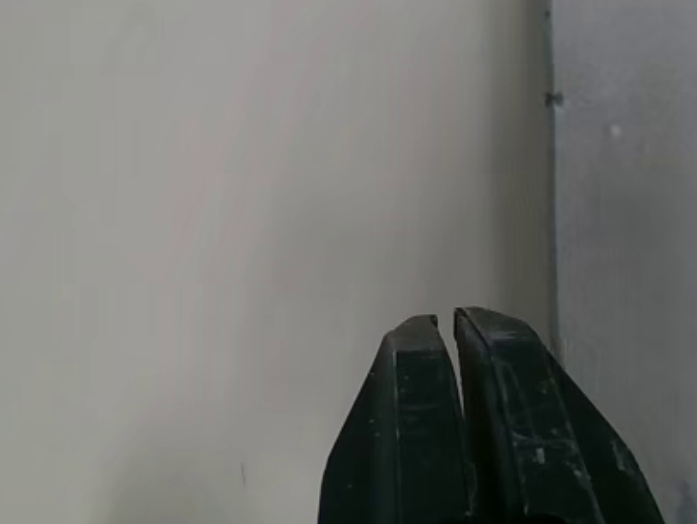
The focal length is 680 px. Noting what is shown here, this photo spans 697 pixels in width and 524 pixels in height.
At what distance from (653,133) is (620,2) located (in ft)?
0.091

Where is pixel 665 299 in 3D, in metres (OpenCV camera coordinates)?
(0.050, 0.006, 0.104)

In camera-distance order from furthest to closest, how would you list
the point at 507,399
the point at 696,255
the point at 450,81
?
1. the point at 450,81
2. the point at 696,255
3. the point at 507,399

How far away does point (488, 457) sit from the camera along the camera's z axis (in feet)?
0.227

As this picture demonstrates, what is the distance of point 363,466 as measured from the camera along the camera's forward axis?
0.067m

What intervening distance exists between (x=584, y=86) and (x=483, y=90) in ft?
0.099

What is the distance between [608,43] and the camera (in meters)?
0.120

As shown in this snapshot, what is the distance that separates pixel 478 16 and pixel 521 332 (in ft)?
0.309

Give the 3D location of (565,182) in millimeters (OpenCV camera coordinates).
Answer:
(41, -15, 125)

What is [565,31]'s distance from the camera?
0.127m

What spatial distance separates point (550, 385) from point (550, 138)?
6.7 centimetres

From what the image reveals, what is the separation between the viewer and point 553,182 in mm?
128

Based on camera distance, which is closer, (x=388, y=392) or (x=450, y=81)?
(x=388, y=392)

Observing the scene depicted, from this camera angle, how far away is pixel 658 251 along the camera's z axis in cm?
10.6

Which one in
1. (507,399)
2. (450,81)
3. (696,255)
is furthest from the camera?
(450,81)

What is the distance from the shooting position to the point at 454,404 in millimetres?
72

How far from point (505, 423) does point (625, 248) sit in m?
0.053

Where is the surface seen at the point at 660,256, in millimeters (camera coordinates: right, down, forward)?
(50, -1, 106)

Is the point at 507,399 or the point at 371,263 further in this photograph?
the point at 371,263

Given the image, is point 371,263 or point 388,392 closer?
point 388,392

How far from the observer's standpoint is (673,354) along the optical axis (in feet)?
0.334

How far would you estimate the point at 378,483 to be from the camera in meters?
0.064
